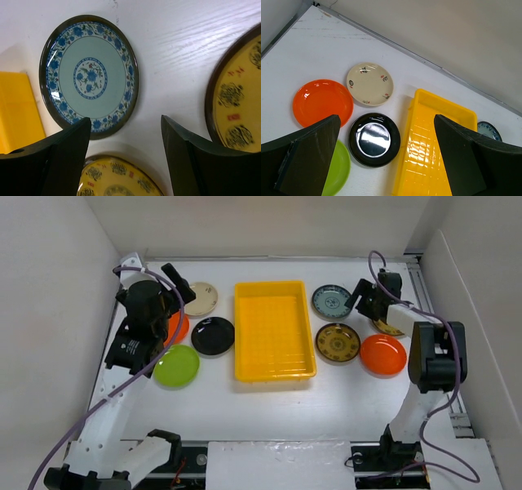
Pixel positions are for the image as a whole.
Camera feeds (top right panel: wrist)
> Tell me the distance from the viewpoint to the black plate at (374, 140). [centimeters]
Approximately 45.0 centimeters
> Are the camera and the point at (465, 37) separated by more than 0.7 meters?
No
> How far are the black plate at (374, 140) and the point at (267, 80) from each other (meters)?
Approximately 0.320 meters
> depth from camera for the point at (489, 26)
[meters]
Approximately 0.479 meters
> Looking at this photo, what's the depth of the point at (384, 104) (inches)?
Approximately 20.1 inches
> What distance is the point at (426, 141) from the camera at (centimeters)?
Approximately 51.5 centimeters
